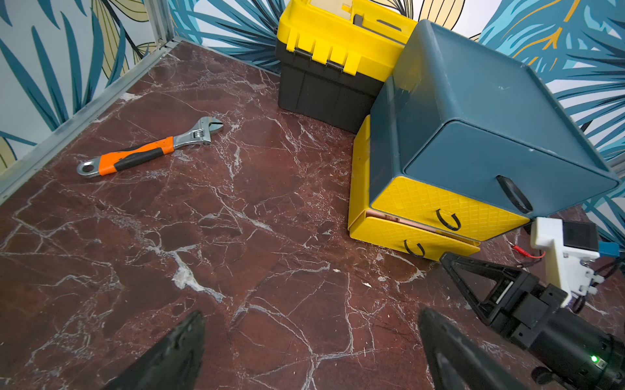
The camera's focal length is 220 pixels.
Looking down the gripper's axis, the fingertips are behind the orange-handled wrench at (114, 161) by twenty-three centimetres.
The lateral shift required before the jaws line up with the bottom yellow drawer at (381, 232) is ten centimetres to the right.
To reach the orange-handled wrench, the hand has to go left.
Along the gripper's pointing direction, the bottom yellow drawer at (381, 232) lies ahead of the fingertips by twenty centimetres.
